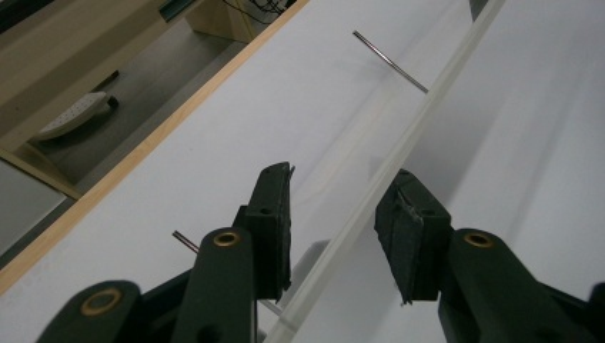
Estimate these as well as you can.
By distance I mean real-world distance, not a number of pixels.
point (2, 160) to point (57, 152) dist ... 59 centimetres
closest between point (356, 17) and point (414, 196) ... Point (414, 196)
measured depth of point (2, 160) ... 109 centimetres
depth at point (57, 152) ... 162 centimetres
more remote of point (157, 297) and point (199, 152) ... Point (199, 152)
